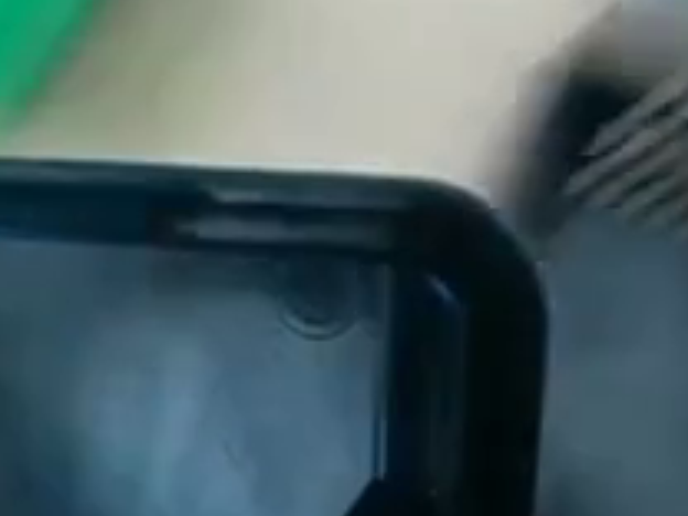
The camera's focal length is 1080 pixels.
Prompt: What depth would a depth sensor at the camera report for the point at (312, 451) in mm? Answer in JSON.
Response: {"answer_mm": 139}

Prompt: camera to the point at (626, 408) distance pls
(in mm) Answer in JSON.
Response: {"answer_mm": 250}

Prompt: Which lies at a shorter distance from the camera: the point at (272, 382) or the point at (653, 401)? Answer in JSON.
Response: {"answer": "point at (272, 382)"}

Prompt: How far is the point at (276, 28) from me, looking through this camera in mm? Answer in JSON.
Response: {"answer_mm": 280}

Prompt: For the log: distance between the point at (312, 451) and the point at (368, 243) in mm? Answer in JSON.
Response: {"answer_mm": 77}

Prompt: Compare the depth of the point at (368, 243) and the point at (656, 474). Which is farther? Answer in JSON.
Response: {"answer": "point at (656, 474)"}

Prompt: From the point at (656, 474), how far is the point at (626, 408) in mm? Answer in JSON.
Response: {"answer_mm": 17}

